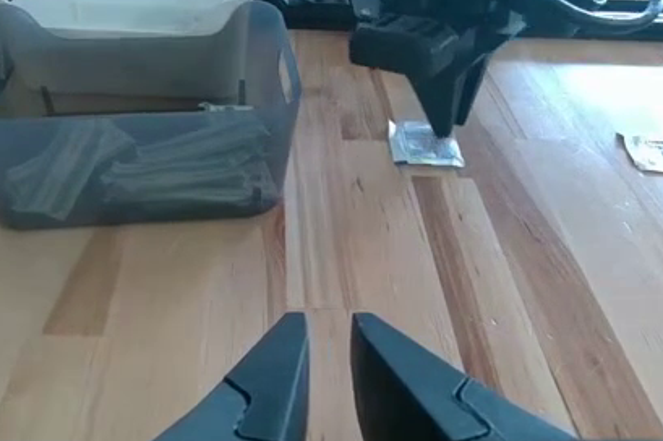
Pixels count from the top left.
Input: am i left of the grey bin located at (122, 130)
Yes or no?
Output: No.
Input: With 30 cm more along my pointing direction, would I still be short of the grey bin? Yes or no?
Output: No.
